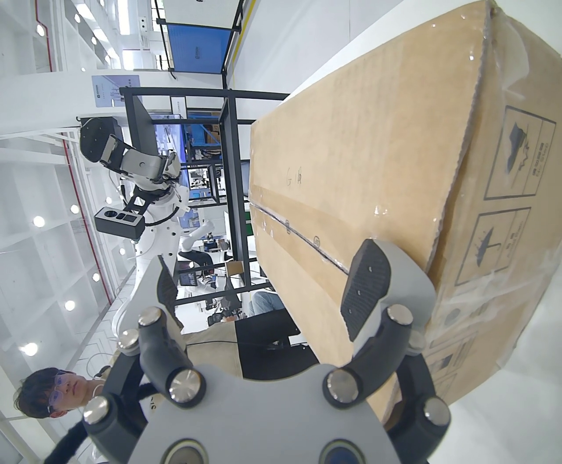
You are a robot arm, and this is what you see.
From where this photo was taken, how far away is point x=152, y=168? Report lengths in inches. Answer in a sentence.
Point x=152, y=168 has a depth from the camera of 13.6 in.
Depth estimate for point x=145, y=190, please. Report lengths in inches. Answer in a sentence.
Point x=145, y=190 sits 15.2 in from the camera.
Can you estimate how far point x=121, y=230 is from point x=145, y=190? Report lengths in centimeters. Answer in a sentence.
The vector from point x=145, y=190 to point x=121, y=230 has a length of 9.2 cm.
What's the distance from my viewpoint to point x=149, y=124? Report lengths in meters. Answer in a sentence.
From the viewpoint of this photo, point x=149, y=124 is 0.904 m away.
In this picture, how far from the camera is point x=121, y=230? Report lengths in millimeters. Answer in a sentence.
Seen from the camera, point x=121, y=230 lies at a depth of 335 mm.
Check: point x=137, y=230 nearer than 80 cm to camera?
yes
